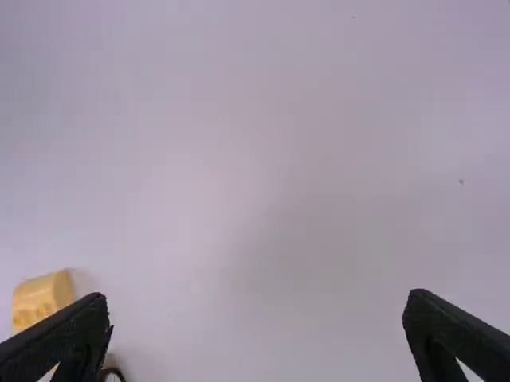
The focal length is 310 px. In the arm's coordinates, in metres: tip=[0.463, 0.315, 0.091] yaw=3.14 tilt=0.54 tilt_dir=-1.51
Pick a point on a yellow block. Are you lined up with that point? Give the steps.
Yellow block: at (41, 299)
Where the gripper would land: (265, 261)
Error right in the image ~ -0.147 m
Error up in the image ~ -0.023 m
Image right, in the arm's axes = (cos(yaw), sin(yaw)) = (cos(3.14), sin(3.14)) = (-1.000, 0.002)
Image up, in the arm's axes = (-sin(yaw), cos(yaw)) = (-0.002, -1.000)
Move = error right * image right + error up * image up = -0.147 * (-1.000, 0.002) + (-0.023) * (-0.002, -1.000) = (0.147, 0.023) m
Target = tip + move = (0.463, 0.315) + (0.147, 0.023) = (0.610, 0.338) m
Length of the move = sqrt(0.147**2 + 0.023**2) = 0.149 m
Lined up (within 0.02 m)? 0.149 >= 0.02, so no
